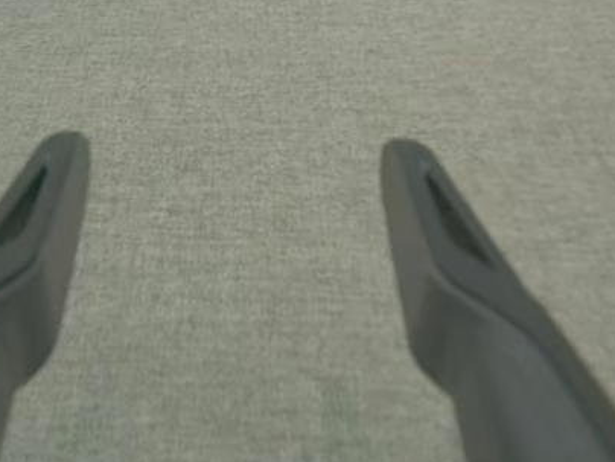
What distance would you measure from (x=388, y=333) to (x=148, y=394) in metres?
0.05

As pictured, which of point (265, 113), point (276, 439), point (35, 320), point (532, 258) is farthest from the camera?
point (265, 113)

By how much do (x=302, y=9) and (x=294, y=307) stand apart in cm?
11.4

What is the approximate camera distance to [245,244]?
0.17 meters

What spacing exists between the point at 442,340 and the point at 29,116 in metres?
0.15

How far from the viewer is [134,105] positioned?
205mm

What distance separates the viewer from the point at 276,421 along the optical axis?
0.15m

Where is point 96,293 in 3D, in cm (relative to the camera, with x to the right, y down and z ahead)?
(-4.7, 1.4, 16.5)

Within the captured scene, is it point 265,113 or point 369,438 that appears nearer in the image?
point 369,438

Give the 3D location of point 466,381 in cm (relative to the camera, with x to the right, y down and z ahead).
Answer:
(1.6, 1.5, 8.2)

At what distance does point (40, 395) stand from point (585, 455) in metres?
0.11

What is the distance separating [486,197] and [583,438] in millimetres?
119

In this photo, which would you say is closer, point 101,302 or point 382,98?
point 101,302

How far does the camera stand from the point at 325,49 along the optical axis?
224 millimetres

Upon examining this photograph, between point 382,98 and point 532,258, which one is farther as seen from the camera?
point 382,98

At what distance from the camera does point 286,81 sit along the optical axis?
0.21m

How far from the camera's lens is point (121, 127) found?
199 mm

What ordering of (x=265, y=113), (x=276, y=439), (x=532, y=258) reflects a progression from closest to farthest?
(x=276, y=439) → (x=532, y=258) → (x=265, y=113)

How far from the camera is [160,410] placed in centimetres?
14.9

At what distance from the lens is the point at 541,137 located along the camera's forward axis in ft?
0.65

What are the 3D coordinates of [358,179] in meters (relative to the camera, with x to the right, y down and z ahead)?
(0.013, -0.013, 0.188)

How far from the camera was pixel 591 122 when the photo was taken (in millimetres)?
204

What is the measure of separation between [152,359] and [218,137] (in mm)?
66
